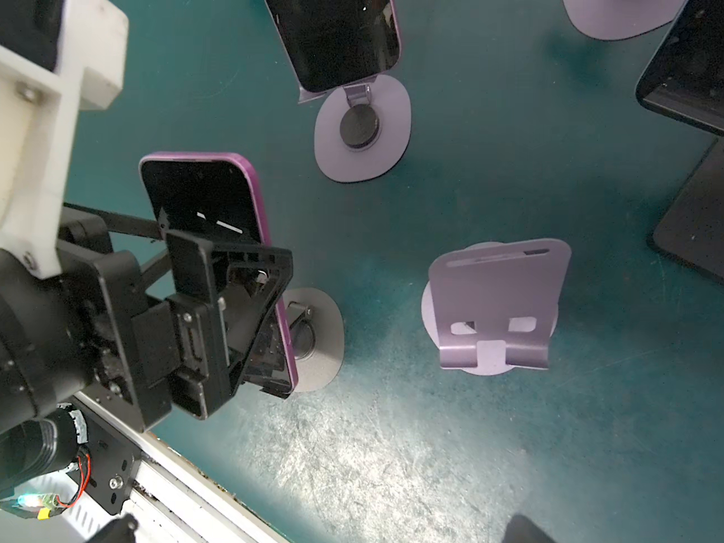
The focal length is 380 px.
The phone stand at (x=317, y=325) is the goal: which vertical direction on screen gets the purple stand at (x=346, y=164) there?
down
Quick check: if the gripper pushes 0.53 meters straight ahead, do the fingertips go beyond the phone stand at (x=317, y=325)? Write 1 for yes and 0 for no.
1
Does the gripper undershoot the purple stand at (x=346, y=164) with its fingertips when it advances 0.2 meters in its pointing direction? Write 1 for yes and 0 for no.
1
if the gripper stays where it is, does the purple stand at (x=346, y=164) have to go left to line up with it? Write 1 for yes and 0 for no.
1
